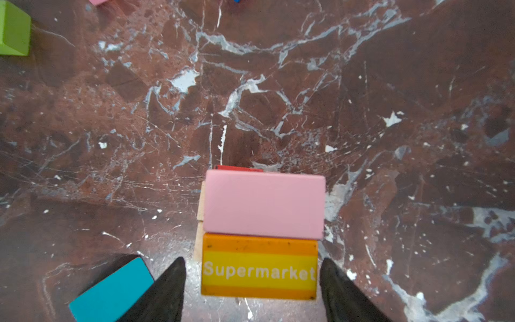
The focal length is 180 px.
**How far forward must the end effector still travel before its fingertips come level with the pink block at (258, 204)? (Unit: centimeters) A rough figure will do.**
1 cm

**What is the lateral distance, with direction, from the gripper tips to the orange block at (267, 267)? (Unit: centimeters) A rough figure will do.**
Right by 1 cm

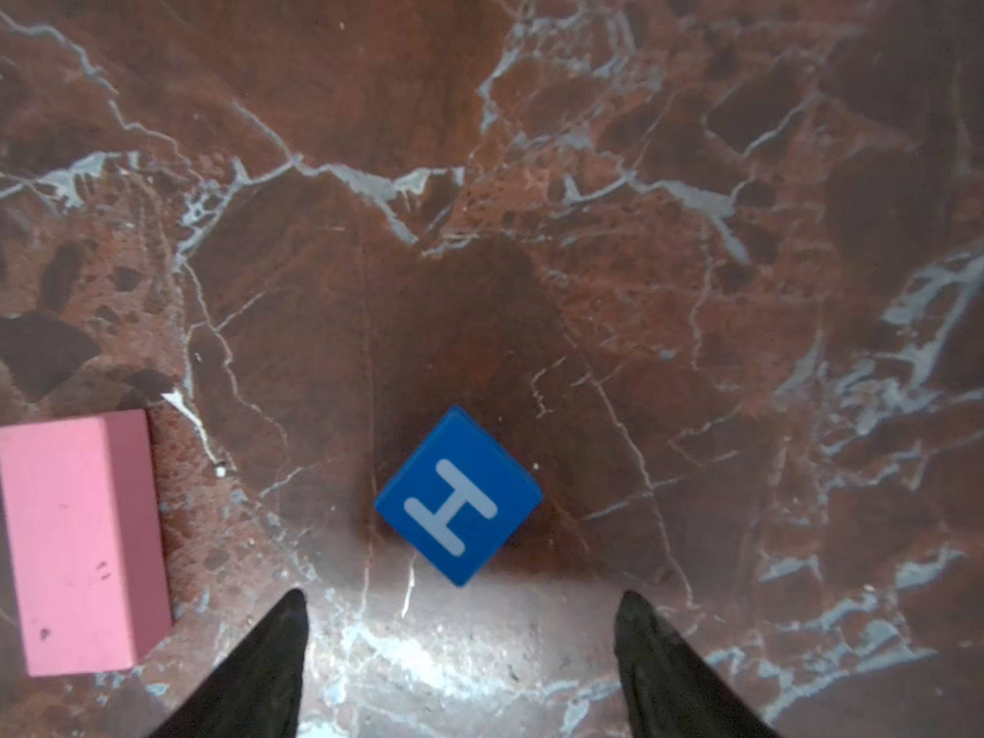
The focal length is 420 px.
**How far forward must the end effector still travel before its fingertips come level with the pink block at (75, 467)? (Unit: centimeters) A rough figure will do.**
2 cm

**What is the lateral distance, with direction, from the gripper tips to the pink block at (75, 467)? (Unit: centimeters) A rough figure will do.**
Left by 9 cm

